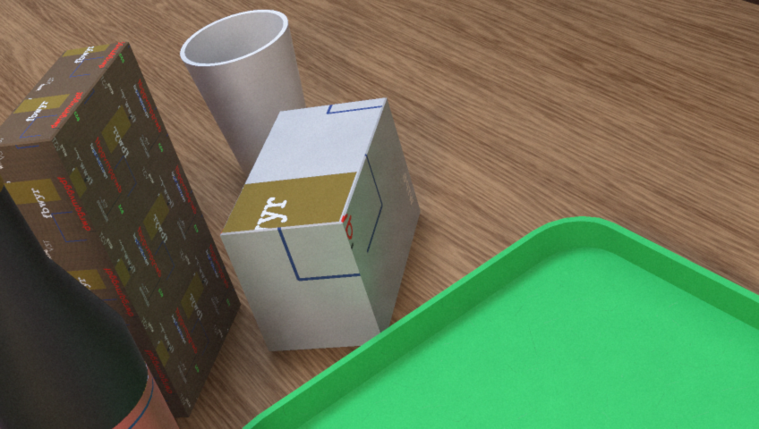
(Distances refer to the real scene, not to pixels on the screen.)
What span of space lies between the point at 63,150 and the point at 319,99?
1.183 feet

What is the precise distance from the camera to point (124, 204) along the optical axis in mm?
563

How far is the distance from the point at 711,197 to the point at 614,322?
0.375ft

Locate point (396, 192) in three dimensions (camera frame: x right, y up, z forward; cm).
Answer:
(0.9, 1.3, 66.0)

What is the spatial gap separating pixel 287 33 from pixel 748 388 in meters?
0.37

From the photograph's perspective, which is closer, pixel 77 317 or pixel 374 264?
pixel 77 317

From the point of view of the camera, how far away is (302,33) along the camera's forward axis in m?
0.96

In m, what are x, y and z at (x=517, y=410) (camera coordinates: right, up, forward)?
(0.066, -0.093, 0.545)

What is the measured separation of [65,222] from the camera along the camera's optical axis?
0.54 m

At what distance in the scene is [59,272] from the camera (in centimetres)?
42.6

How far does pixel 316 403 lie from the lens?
57.6 centimetres

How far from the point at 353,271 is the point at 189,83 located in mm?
408

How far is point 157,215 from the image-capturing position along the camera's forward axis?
59.2cm

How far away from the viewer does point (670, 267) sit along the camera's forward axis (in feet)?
1.91

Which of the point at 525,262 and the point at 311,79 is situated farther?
the point at 311,79

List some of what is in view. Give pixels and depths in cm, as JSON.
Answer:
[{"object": "box", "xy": [324, 226], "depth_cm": 57.1}]

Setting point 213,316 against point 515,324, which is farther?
point 213,316

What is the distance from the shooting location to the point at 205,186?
800mm
